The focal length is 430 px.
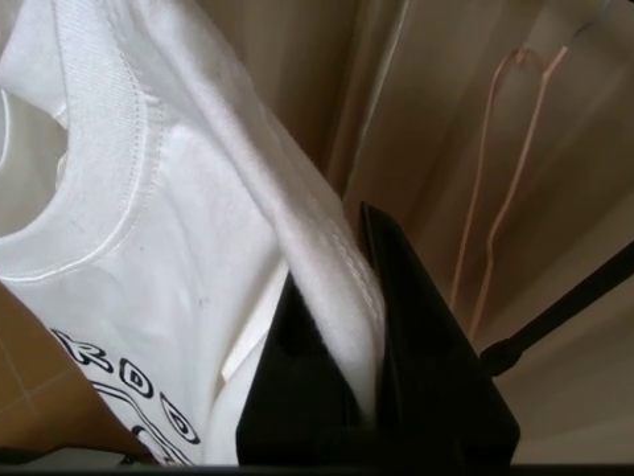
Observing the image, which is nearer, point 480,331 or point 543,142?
point 543,142

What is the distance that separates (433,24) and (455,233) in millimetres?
373

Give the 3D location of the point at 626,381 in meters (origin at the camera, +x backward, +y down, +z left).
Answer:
(-0.675, 0.230, -0.497)

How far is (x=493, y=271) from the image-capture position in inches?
31.34

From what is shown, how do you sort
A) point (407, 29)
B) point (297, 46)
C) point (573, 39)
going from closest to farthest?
point (573, 39) → point (407, 29) → point (297, 46)

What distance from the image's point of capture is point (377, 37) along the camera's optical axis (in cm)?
70.4

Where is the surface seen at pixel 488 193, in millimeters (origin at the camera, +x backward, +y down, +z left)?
(-719, -75, -289)

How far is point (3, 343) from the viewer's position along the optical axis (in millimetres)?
1219

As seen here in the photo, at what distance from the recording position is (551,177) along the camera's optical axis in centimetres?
62.6

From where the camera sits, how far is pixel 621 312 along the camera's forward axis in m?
0.644

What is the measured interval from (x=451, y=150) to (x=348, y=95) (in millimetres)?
233

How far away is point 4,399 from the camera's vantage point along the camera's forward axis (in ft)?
3.756

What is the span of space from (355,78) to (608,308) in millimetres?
576

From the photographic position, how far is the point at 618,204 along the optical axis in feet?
1.826

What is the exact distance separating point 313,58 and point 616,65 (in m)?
0.527

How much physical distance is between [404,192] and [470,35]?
352mm

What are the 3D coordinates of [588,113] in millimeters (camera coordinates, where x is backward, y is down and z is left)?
(-545, -161, -350)

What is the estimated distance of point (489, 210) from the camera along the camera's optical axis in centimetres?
74.0

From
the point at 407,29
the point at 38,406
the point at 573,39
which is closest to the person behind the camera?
the point at 573,39

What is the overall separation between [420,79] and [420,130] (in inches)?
3.96

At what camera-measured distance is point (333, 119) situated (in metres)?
0.942

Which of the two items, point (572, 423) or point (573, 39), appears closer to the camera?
point (573, 39)
